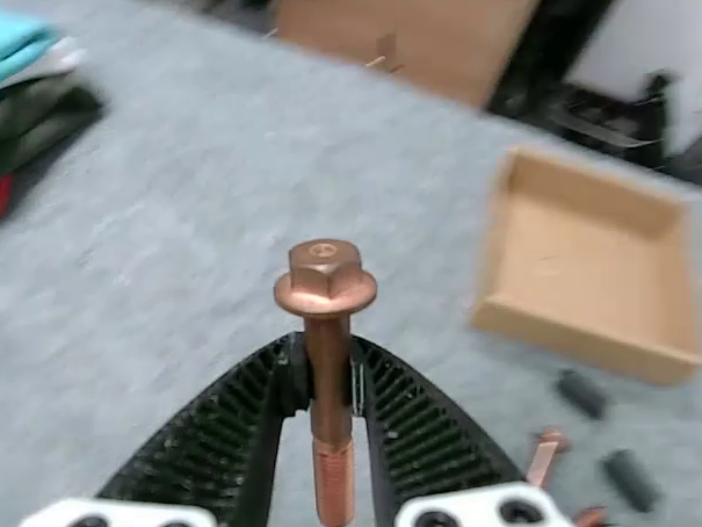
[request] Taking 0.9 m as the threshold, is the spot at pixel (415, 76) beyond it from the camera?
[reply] yes
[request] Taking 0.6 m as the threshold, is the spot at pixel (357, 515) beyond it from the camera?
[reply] no
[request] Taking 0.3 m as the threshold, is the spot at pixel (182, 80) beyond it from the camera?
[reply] yes
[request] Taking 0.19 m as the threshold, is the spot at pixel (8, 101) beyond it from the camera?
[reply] yes
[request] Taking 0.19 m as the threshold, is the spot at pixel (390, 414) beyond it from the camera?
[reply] no
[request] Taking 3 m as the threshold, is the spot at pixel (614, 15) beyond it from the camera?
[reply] no
